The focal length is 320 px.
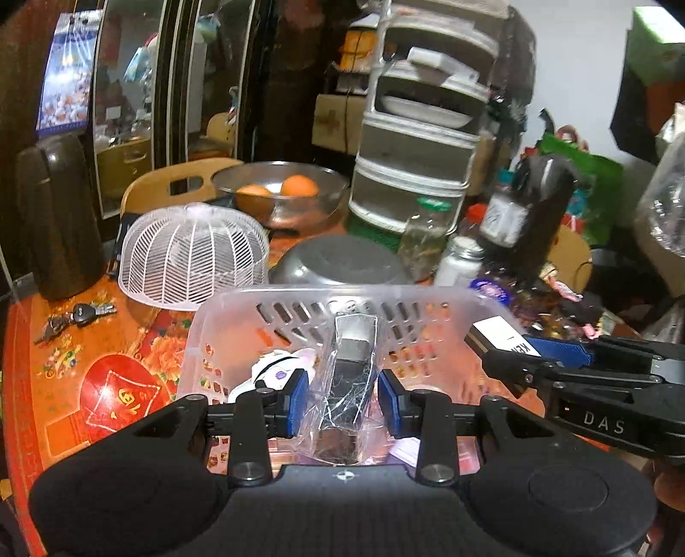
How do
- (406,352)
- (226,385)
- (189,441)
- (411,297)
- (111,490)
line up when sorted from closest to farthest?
(111,490) → (189,441) → (226,385) → (411,297) → (406,352)

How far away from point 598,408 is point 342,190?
2.120 ft

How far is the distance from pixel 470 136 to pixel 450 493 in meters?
0.610

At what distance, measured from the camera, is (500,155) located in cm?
88.5

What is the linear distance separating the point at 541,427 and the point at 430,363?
0.929ft

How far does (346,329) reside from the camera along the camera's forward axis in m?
0.154

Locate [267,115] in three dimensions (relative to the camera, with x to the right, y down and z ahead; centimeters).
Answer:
(-28.3, -71.4, 103.9)

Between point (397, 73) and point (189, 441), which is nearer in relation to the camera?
point (189, 441)

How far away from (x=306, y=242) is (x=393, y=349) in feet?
0.765

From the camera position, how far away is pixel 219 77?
1.700 m

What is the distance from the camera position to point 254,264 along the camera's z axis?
15.66 inches

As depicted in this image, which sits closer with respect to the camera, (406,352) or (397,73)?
(406,352)

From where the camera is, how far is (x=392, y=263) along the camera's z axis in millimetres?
463

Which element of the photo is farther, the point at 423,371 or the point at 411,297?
the point at 423,371

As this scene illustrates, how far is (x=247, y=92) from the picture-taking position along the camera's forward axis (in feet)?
3.027

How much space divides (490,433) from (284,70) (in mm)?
1313

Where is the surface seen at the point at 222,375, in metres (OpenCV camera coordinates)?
(-0.100, 0.061, 0.249)

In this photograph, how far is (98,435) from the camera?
24.1 cm

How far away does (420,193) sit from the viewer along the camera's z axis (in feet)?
1.747

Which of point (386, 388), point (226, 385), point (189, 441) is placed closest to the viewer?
point (189, 441)

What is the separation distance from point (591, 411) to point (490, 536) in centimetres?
9.5

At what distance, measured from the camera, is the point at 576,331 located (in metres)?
0.376

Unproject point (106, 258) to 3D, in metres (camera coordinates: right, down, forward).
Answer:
(-0.446, -0.085, 0.479)
